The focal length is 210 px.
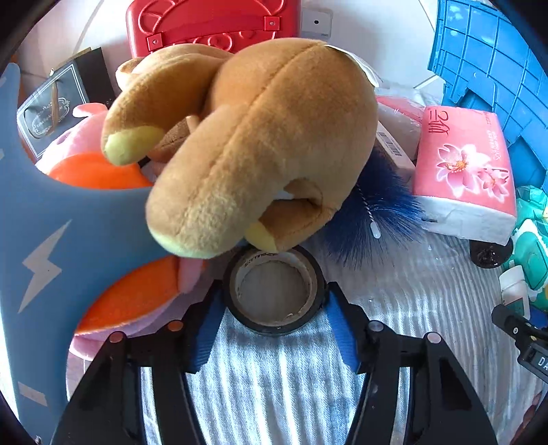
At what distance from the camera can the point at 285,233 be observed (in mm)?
97

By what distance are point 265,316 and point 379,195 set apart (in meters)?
0.103

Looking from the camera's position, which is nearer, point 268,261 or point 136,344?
point 136,344

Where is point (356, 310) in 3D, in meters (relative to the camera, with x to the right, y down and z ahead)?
(0.037, 0.035, 0.084)

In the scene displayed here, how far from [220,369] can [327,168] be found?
11.2 centimetres

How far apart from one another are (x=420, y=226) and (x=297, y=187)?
0.430 feet

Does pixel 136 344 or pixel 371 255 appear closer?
pixel 136 344

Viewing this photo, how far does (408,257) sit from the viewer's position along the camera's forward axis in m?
0.132

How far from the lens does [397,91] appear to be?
35.3cm

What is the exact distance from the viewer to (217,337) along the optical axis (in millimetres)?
105

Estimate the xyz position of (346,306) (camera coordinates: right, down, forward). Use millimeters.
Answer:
(33, 34, 88)

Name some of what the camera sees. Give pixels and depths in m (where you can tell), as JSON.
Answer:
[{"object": "blue feather brush", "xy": [373, 212], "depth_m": 0.117}, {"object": "blue boomerang", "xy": [51, 240]}, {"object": "brown plush bear", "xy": [246, 143], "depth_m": 0.046}, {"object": "black tape roll", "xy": [274, 291], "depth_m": 0.119}]

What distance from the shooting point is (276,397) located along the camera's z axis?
0.087m

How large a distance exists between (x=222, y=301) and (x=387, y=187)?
126mm

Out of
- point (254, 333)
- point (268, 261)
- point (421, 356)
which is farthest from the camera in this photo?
point (268, 261)

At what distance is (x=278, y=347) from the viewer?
103mm

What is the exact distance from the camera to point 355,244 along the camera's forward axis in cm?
13.6

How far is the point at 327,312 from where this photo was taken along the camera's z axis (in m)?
0.107
